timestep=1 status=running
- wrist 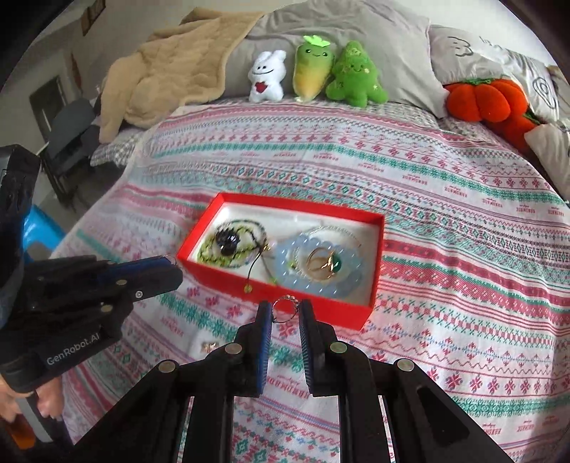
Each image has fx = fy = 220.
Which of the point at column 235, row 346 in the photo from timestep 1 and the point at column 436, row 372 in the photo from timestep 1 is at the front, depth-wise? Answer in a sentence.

It's the point at column 235, row 346 in the photo from timestep 1.

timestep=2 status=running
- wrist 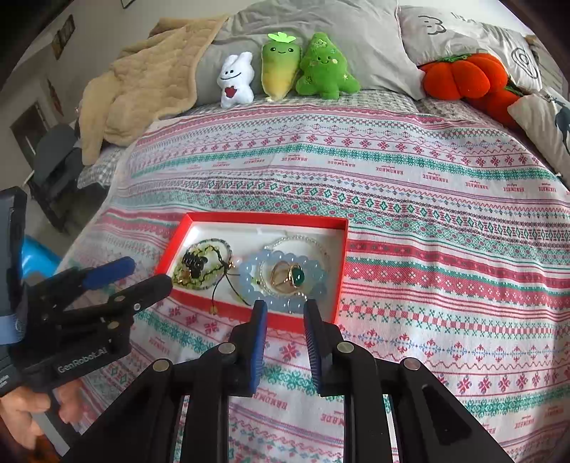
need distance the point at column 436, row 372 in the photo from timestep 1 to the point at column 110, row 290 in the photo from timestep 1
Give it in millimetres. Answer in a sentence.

The distance is about 252mm.

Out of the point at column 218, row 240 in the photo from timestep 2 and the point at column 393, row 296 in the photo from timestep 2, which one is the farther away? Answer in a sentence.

The point at column 218, row 240 in the photo from timestep 2 is the more distant one.

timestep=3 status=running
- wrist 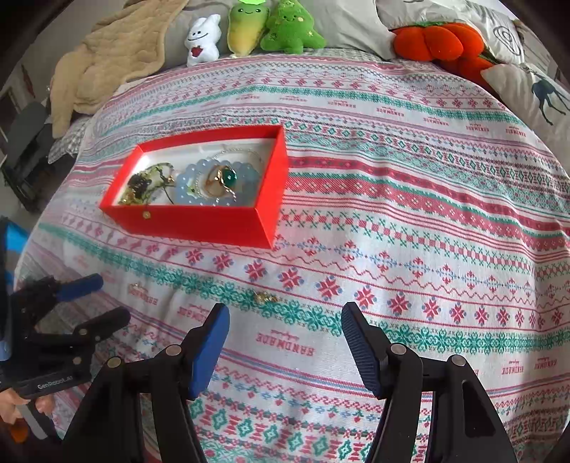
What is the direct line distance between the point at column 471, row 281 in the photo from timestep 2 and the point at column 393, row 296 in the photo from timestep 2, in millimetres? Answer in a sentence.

They're about 94mm apart.

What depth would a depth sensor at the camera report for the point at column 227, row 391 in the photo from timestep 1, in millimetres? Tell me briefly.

Roughly 57mm from the viewpoint.

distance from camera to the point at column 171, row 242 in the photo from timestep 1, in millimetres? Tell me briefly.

Depth: 260mm.

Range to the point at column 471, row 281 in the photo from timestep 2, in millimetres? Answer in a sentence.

The camera is 167mm from the point at column 471, row 281 in the photo from timestep 2.

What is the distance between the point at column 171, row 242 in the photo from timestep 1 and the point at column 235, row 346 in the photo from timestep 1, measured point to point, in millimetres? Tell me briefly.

Approximately 229mm.

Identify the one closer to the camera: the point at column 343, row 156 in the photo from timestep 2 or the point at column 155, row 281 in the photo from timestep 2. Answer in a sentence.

The point at column 155, row 281 in the photo from timestep 2 is closest.

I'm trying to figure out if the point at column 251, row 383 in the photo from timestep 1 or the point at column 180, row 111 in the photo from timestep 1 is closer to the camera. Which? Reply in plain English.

The point at column 251, row 383 in the photo from timestep 1, I think.

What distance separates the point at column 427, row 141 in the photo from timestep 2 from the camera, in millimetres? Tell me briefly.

Approximately 271mm.

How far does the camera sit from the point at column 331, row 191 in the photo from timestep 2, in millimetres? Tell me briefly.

Roughly 269mm from the viewpoint.

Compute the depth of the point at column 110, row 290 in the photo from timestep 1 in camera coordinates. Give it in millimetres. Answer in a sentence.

The point at column 110, row 290 in the photo from timestep 1 sits about 93mm away.

